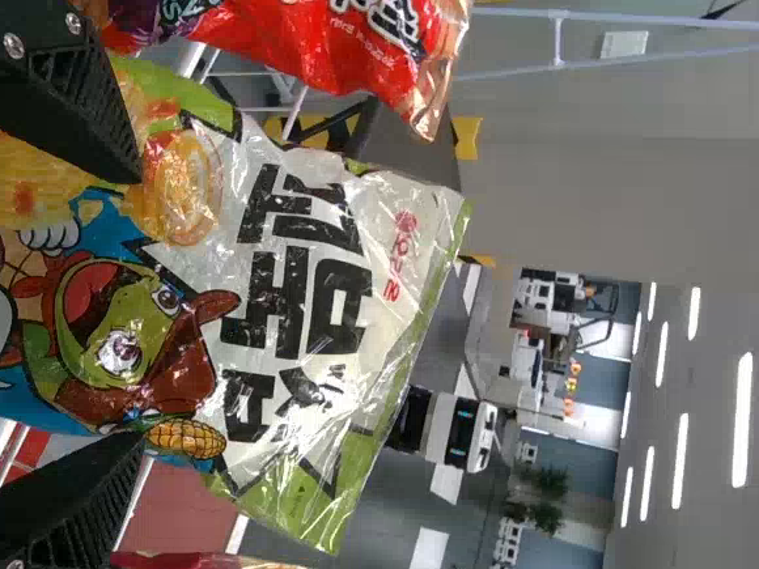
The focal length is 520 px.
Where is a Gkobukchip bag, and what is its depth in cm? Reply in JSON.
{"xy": [230, 308], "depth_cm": 18.8}
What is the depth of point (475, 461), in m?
3.390
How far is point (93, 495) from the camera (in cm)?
11.8
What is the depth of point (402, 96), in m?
0.268
